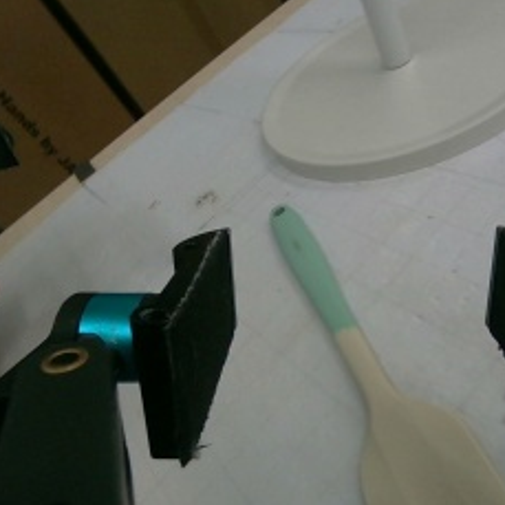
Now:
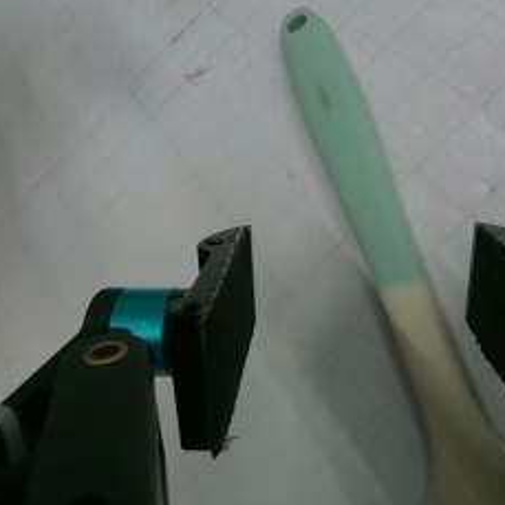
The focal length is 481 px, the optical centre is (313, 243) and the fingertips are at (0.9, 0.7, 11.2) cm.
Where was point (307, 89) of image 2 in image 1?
[286, 242]
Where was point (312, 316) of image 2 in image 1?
[295, 360]
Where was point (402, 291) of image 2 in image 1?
[345, 334]
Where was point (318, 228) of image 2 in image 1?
[298, 314]
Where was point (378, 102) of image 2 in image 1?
[327, 247]
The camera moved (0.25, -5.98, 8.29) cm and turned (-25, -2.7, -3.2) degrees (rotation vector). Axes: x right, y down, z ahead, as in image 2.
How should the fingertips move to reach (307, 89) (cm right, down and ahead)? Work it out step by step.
Match in image 1: (286, 242)
Lens distortion: small
Corrected for the turn = (286, 242) rotated by (25, 2.7, 3.2) degrees = (314, 17)
Parallax in y = 17 − 89 = -72 px
Pixels from centre = 17 − 243 = -226 px
Depth = (focal length × move down − pixels from centre × move ahead) / parallax = (481 × (-5.98) − (-226) × 8.29) / (-72) = (-2876.38 − (-1873.54)) / (-72) = -1002.84 / (-72) = 13.9 cm
Right of the camera = (x − centre x) × depth / focal length = (307 − 313) × 13.9 / 481 = -0.2 cm
Down from the camera = (y − centre y) × depth / focal length = (89 − 243) × 13.9 / 481 = -4.5 cm
Offset = (right, down, depth) − fingertips = (-0.2, -4.5, 13.9) − (0.9, 0.7, 11.2) = (-1.1, -5.2, 2.7) cm
Would the fingertips close on that exact spot? no
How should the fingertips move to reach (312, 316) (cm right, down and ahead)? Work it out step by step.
Match in image 1: (295, 360)
Lens distortion: small
Corrected for the turn = (295, 360) rotated by (25, 2.7, 3.2) degrees = (318, 146)
Parallax in y = 146 − 316 = -170 px
Pixels from centre = 146 − 243 = -97 px
Depth = (focal length × move down − pixels from centre × move ahead) / parallax = (481 × (-5.98) − (-97) × 8.29) / (-170) = (-2876.38 − (-804.13)) / (-170) = -2072.25 / (-170) = 12.2 cm
Right of the camera = (x − centre x) × depth / focal length = (312 − 313) × 12.2 / 481 = 0.0 cm
Down from the camera = (y − centre y) × depth / focal length = (316 − 243) × 12.2 / 481 = 1.9 cm
Offset = (right, down, depth) − fingertips = (0.0, 1.9, 12.2) − (0.9, 0.7, 11.2) = (-0.9, 1.2, 1.0) cm
Would the fingertips close on that exact spot? maybe
